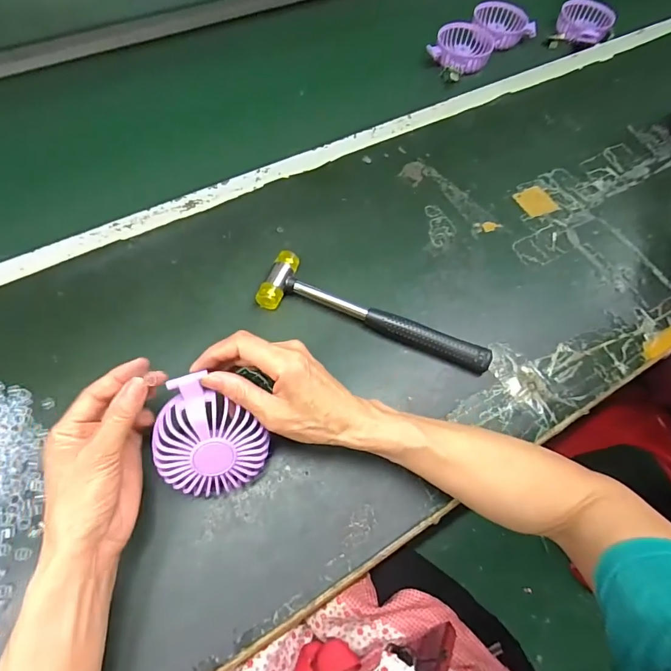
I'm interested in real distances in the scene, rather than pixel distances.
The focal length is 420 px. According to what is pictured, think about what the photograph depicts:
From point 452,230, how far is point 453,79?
31.4 cm

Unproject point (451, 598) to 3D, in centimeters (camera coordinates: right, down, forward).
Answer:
(13.1, 29.8, 47.4)

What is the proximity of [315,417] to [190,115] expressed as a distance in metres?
0.51

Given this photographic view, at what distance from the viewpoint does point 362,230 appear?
484 millimetres

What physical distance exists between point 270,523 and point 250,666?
120 millimetres

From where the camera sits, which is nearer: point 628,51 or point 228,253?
point 228,253

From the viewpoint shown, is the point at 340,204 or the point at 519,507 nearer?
the point at 519,507

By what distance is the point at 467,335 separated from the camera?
1.465 ft

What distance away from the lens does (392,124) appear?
0.59 metres

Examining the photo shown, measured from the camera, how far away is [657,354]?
45.1 cm

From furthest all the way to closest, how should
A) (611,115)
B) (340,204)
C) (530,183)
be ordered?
1. (611,115)
2. (530,183)
3. (340,204)

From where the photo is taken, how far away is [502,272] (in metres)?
0.47

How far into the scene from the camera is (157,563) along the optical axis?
33.1 centimetres

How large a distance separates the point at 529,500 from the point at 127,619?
1.049ft

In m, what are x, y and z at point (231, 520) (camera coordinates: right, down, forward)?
(-0.087, 0.154, 0.347)

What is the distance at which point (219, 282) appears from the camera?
0.44 m

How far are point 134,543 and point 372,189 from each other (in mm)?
437

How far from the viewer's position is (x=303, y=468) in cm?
37.1

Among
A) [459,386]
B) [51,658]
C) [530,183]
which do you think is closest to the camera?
[51,658]

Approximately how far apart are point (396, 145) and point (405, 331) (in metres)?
0.27

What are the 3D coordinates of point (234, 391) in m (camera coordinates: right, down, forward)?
(-0.074, 0.041, 0.308)

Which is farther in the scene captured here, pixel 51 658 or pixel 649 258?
pixel 649 258

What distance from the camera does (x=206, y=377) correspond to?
1.012 feet
